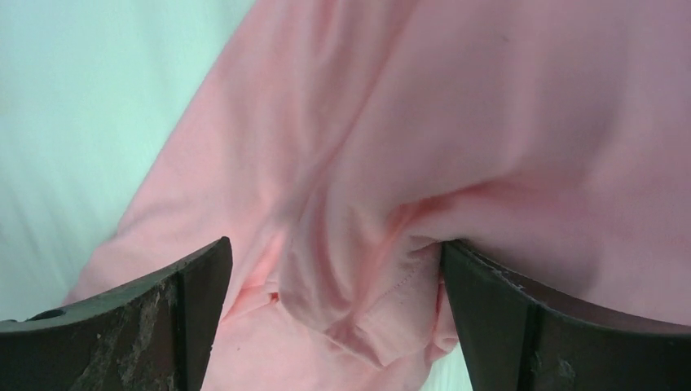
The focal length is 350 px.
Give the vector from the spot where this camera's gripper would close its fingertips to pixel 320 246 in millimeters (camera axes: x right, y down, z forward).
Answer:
(-7, 1, 4)

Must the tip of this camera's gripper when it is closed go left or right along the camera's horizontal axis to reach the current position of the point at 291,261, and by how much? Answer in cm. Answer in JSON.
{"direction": "left", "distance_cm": 2.1}

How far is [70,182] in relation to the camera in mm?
261

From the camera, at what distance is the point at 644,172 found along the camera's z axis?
0.110 meters

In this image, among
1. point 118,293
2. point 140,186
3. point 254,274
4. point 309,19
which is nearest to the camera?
point 118,293

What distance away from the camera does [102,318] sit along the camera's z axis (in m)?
0.070

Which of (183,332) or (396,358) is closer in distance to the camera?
(183,332)

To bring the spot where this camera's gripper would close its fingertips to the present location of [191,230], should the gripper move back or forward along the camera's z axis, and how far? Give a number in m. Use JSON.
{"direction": "forward", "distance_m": 0.061}

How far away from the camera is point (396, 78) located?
128 mm

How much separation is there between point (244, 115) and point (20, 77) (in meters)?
0.197

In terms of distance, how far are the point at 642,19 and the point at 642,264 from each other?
0.252 feet

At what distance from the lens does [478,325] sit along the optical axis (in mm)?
110

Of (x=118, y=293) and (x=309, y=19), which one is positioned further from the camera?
(x=309, y=19)

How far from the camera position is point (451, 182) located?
0.129 m

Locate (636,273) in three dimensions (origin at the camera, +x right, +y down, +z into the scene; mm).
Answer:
(99, 26, 118)

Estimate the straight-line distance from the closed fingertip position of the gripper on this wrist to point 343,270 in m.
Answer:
0.013

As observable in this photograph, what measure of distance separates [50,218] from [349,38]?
30.9 centimetres

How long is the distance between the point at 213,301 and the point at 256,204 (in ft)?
0.205

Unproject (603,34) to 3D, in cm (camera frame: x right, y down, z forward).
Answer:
(7.6, -4.9, 10.3)

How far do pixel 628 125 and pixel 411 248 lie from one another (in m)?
0.082

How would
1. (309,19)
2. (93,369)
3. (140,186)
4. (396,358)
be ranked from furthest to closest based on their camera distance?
(140,186), (396,358), (309,19), (93,369)

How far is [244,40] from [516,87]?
114mm

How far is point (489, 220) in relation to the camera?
0.126 metres

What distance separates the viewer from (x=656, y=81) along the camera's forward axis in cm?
10.2

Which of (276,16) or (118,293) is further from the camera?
(276,16)

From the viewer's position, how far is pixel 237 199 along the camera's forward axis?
0.185 m

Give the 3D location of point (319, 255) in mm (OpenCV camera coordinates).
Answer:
(-12, 25, 154)
